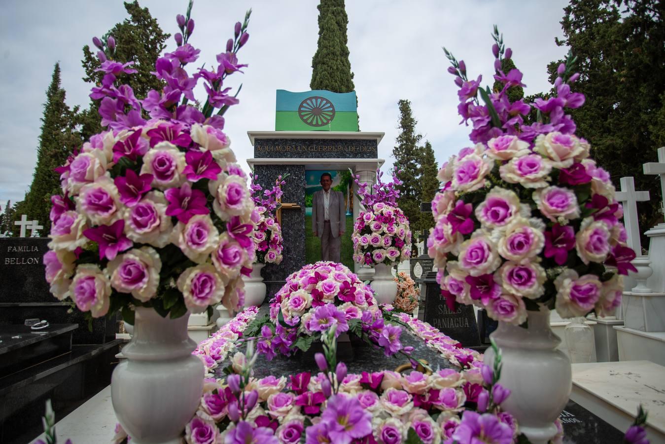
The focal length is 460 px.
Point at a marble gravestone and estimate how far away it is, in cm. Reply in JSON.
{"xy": [307, 156], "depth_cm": 409.6}
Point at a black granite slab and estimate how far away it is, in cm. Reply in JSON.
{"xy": [348, 355], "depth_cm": 191.5}
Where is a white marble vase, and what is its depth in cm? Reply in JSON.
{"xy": [255, 287], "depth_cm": 346.8}
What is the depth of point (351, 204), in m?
4.202
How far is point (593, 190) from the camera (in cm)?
128.6
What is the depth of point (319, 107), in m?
4.340
